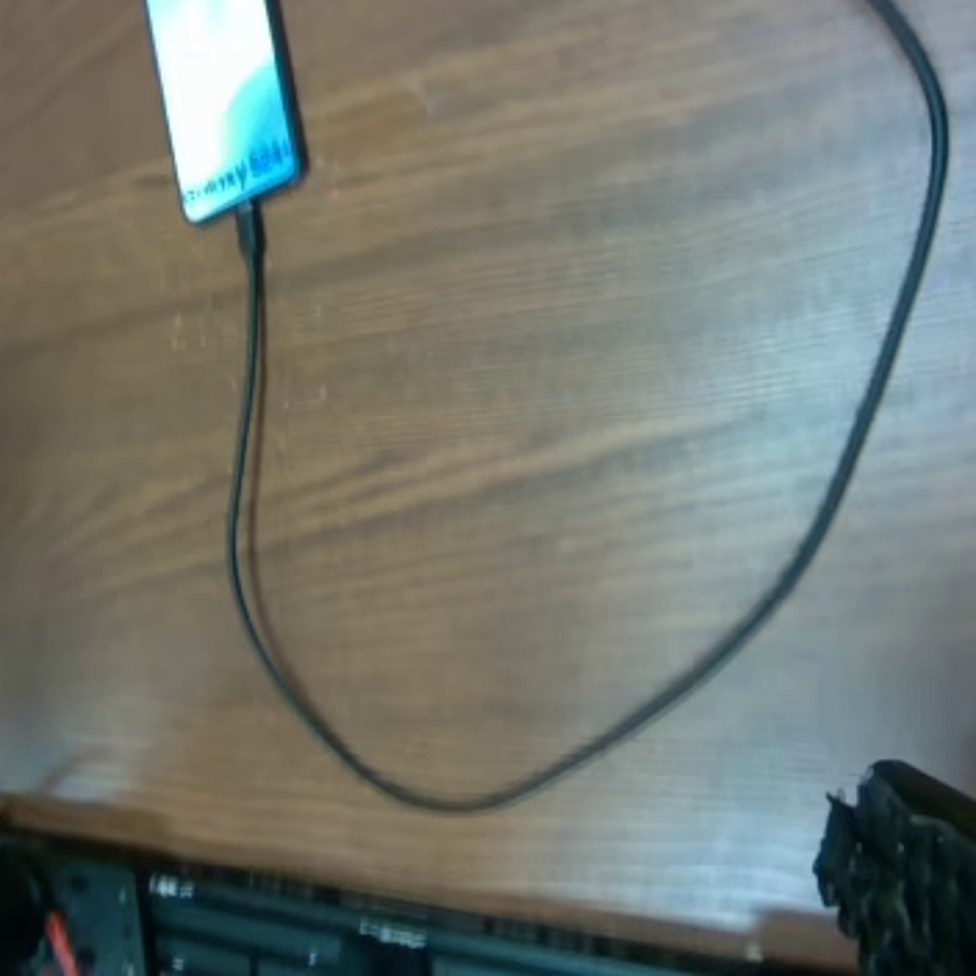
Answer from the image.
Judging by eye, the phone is 425 mm from the camera.
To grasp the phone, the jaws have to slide left.
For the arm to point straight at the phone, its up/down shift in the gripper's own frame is 65 mm up.
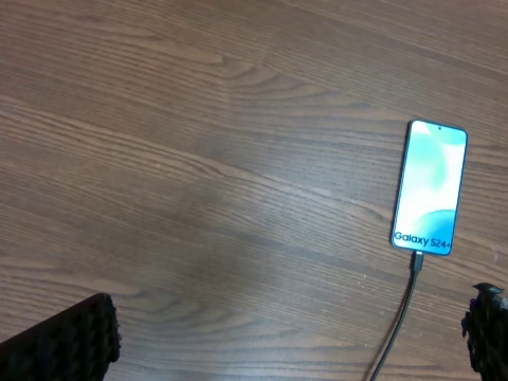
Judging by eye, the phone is 412 mm from the camera.
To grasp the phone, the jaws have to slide right.
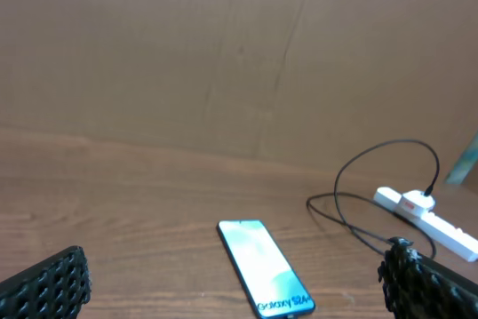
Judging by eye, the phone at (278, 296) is 328 mm from the camera.
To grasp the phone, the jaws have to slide right.
